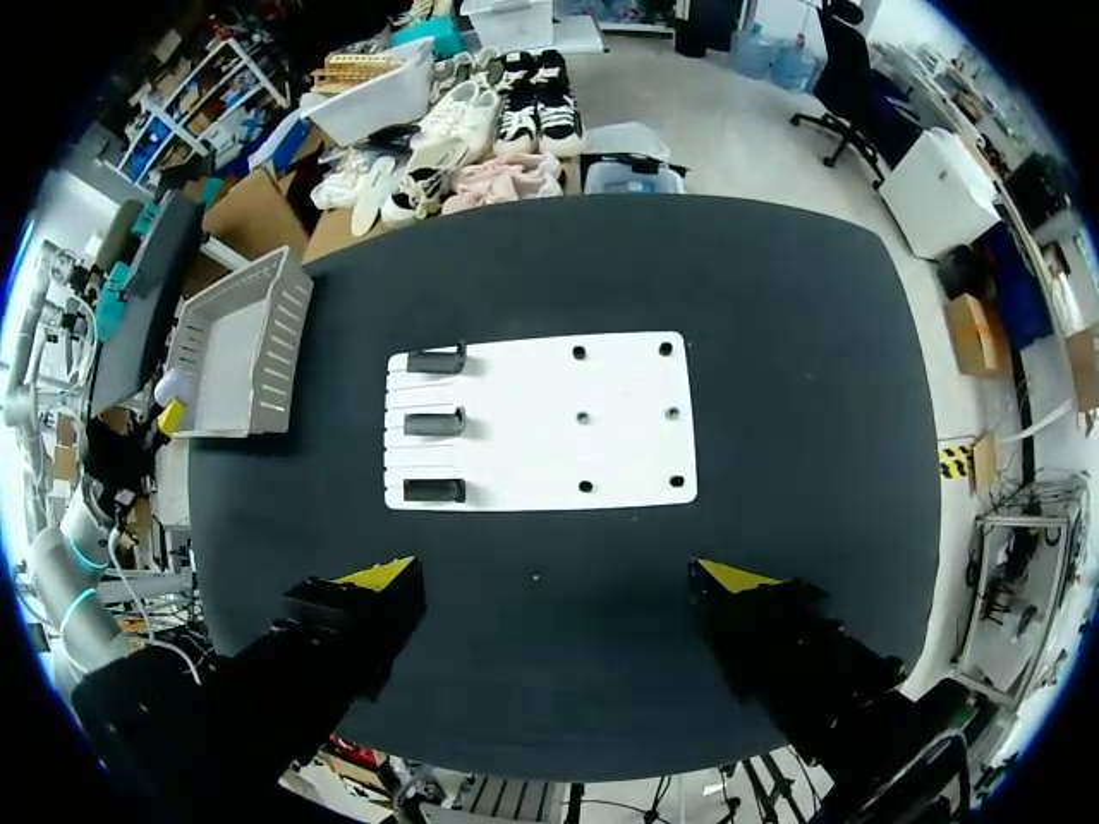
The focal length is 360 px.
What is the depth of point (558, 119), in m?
0.593
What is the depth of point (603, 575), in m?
0.311
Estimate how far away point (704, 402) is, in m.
0.320
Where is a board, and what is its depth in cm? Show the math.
Location: (565, 431)
Endpoints: (533, 338), (541, 509)
Size in the image = √((541 − 533)² + (509 − 338)²) = 171 px
Real size ≈ 16.0 cm
Distance = focal length × real size / size in the image = 360 × 16.0 / 171 = 33.7 cm
